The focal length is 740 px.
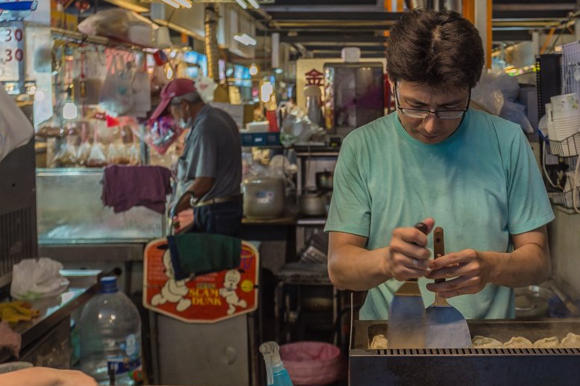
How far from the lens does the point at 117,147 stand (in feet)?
19.4

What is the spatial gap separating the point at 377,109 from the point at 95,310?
312 cm

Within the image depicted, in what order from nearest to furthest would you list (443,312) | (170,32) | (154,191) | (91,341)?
(443,312) → (91,341) → (154,191) → (170,32)

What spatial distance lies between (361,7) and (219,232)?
323 inches

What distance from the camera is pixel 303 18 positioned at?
13555mm

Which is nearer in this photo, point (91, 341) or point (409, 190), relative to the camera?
point (409, 190)

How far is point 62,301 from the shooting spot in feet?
11.4

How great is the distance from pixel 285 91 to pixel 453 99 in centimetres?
1734

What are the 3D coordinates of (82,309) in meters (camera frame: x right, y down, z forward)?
(-1.30, 0.73, 4.66)

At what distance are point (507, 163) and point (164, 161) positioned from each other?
5.12 metres

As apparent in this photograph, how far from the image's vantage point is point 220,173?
5692 mm

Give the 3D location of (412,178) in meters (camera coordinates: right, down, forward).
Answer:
(0.33, -0.04, 2.02)

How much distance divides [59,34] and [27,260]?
206cm

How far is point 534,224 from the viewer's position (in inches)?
78.2

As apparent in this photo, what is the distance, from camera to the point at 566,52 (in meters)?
3.70

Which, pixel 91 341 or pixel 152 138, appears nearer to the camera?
pixel 91 341

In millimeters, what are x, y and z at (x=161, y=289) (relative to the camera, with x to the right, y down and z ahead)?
(-799, 599, 4620)

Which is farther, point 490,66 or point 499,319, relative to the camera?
point 490,66

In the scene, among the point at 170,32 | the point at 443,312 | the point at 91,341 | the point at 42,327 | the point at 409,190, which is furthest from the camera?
the point at 170,32

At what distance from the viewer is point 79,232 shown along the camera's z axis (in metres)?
5.45

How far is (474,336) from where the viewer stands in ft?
5.69

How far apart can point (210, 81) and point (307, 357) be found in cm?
445

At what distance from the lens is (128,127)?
20.0 ft
